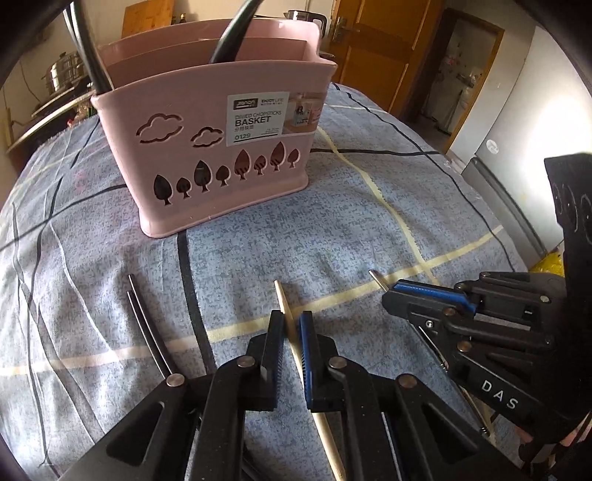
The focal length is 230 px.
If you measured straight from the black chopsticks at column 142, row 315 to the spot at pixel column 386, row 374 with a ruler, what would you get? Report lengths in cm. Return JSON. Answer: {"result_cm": 15.1}
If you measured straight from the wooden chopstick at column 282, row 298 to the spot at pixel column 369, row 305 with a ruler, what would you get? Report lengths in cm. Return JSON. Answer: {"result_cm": 5.7}
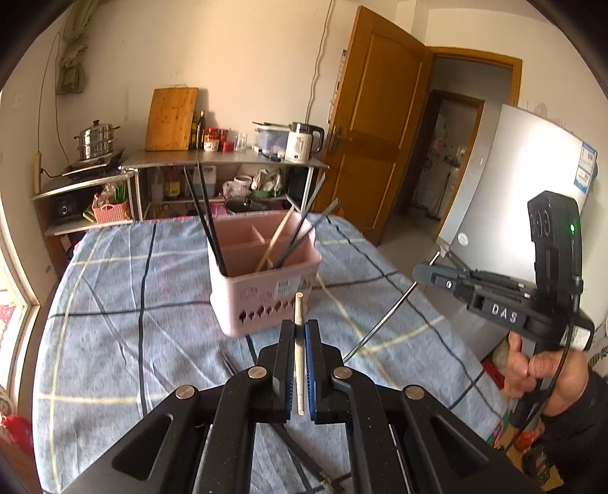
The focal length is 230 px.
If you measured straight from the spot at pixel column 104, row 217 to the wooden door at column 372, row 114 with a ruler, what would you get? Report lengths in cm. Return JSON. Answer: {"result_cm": 179.0}
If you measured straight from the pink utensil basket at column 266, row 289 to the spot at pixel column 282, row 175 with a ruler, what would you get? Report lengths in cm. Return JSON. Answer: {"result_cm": 148.7}
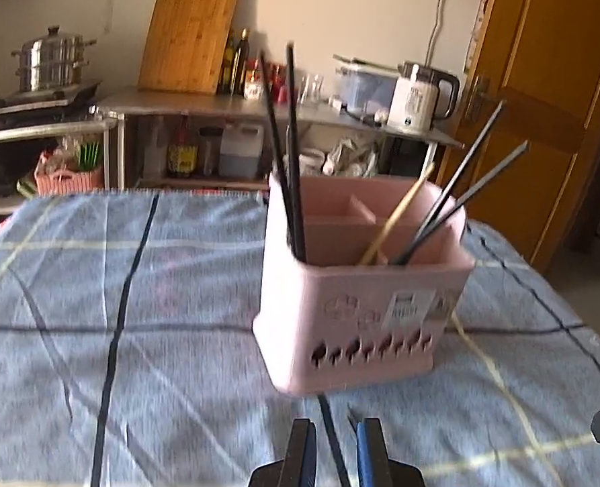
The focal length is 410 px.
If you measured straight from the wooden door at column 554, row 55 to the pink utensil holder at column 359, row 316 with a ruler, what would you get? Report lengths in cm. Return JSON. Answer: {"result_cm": 161.1}
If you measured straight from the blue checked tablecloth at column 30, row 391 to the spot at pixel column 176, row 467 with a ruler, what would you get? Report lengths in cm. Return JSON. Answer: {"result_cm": 13.7}
